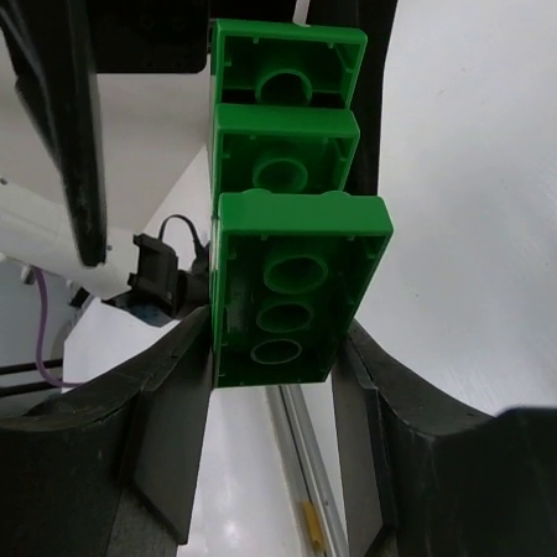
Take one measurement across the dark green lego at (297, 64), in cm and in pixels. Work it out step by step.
Actual size: about 3.1 cm
Edges: (212, 61), (359, 67)
Size in pixels = sqrt((359 - 212)^2 + (67 - 61)^2) = 147 px
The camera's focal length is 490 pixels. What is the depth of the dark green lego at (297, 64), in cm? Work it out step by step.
Depth = focal length * actual size / size in pixels = 490 * 3.1 / 147 = 10.3 cm
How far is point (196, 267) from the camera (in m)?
0.68
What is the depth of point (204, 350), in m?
0.12
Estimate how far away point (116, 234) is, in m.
0.50
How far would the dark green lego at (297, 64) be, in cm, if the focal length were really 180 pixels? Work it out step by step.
Depth = focal length * actual size / size in pixels = 180 * 3.1 / 147 = 3.8 cm
